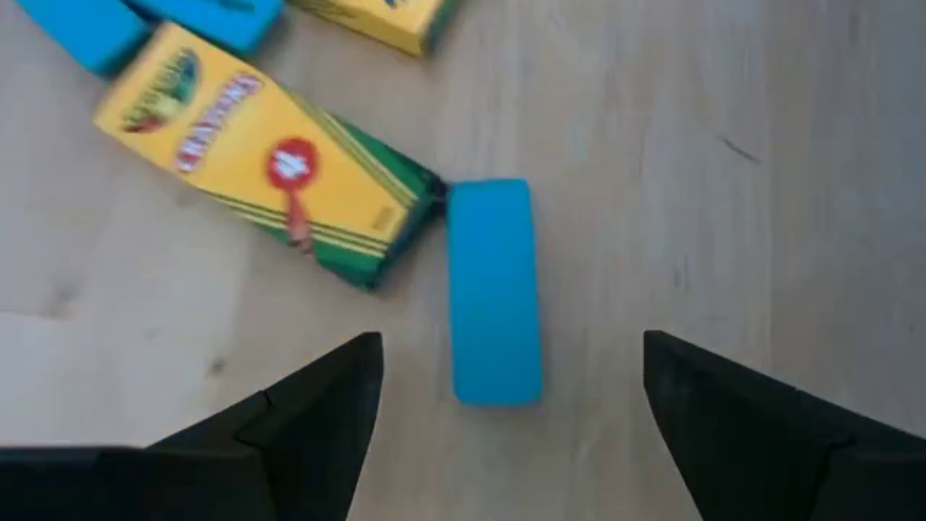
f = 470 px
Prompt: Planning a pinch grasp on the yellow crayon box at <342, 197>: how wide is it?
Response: 3.5 cm

